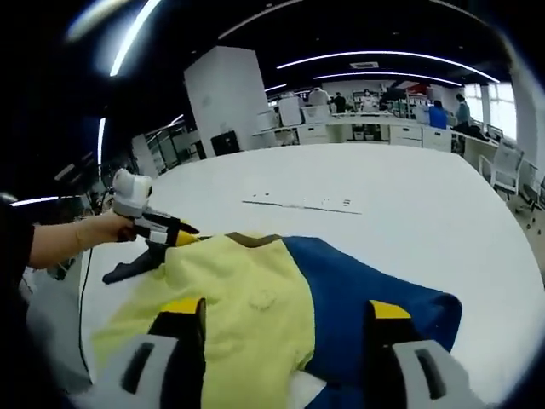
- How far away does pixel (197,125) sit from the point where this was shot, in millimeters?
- Pixel (197,125) sits about 2604 mm away.
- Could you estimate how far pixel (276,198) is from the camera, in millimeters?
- About 426 mm.
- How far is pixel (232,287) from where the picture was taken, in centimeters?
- 22.4 cm.
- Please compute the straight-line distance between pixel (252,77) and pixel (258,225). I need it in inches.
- Straight line: 127.7 in.
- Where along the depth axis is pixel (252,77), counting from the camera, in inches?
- Pixel (252,77) sits about 94.9 in away.
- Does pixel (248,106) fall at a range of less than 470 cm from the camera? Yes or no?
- Yes.
